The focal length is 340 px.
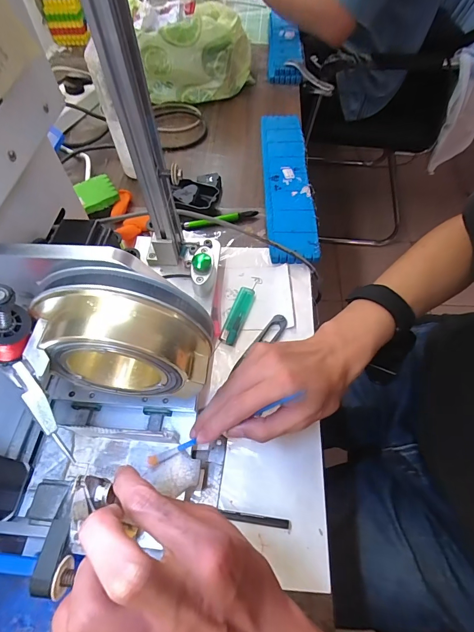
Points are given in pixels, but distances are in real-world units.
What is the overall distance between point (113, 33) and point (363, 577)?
0.549 meters

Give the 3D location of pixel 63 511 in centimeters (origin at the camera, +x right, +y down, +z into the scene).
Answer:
(-10.1, 11.4, 20.1)

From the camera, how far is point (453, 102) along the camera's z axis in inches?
34.22

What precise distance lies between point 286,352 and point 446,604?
34.9 centimetres

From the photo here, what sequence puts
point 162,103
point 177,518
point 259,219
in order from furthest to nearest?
point 162,103 > point 259,219 > point 177,518

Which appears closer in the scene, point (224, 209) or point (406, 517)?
point (406, 517)

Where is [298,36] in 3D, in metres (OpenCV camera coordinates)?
(0.140, -0.635, 0.782)

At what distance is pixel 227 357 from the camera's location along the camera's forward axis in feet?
1.314

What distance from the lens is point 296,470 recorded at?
0.333 m

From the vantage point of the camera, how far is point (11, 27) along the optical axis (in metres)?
0.249

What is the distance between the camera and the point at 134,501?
17.7 centimetres

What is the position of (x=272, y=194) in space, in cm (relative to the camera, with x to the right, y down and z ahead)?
(5.5, -18.7, 52.8)

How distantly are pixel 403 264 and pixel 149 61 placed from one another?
59.0 cm

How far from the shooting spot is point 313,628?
0.640 ft

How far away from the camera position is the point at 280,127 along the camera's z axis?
2.031ft

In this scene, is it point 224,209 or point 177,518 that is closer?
point 177,518

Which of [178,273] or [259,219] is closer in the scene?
[178,273]

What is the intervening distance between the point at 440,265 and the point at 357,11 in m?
0.682

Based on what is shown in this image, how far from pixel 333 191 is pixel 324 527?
160.3 centimetres

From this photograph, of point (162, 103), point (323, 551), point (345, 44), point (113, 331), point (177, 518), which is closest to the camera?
point (177, 518)

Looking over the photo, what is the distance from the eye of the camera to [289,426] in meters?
0.275

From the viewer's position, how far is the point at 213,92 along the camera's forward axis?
0.679 meters

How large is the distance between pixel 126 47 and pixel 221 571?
0.343 metres
